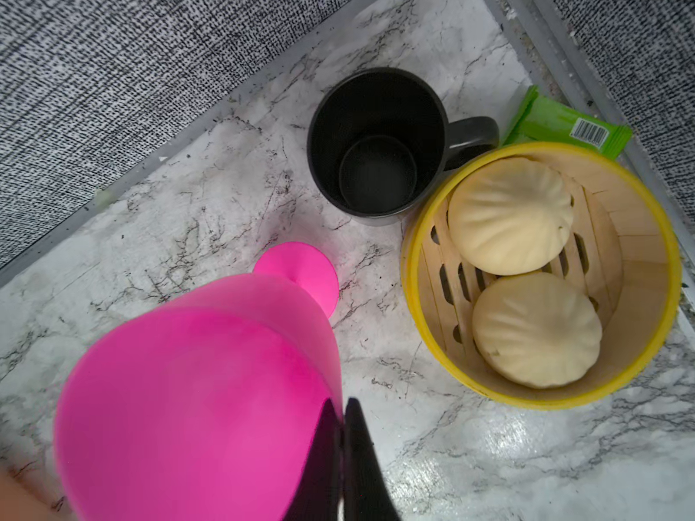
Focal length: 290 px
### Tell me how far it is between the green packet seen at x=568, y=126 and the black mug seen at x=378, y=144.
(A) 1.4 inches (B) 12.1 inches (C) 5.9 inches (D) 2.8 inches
(C)

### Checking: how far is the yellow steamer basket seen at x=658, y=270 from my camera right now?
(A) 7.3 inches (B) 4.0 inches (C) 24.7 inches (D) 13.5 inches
(A)

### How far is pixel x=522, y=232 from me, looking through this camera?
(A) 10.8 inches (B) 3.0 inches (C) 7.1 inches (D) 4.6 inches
(C)

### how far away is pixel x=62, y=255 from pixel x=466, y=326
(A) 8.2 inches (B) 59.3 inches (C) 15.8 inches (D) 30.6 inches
(C)

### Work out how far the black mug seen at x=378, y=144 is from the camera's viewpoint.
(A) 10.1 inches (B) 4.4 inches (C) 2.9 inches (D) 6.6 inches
(A)

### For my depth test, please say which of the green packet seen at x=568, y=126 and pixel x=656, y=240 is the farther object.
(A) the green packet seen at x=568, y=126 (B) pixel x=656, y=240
(A)

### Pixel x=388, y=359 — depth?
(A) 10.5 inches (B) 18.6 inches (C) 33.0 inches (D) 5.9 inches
(A)

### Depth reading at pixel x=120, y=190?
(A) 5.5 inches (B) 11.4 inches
(B)

